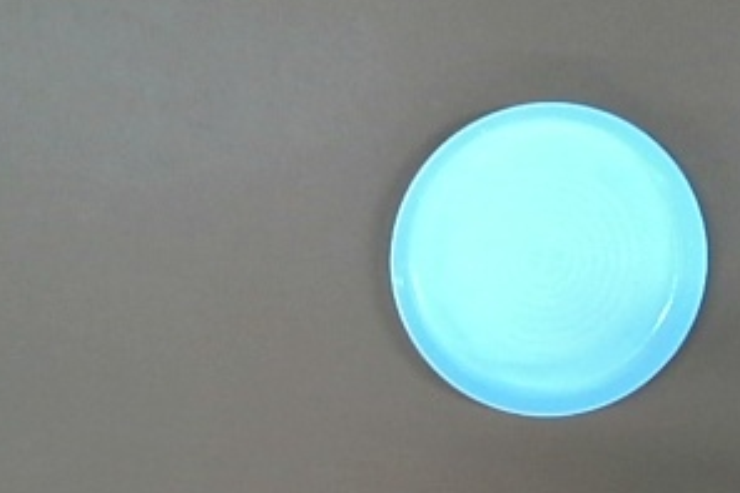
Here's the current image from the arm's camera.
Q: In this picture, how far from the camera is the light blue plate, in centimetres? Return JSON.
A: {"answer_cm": 58.1}
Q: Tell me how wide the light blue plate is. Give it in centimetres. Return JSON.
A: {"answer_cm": 18.5}
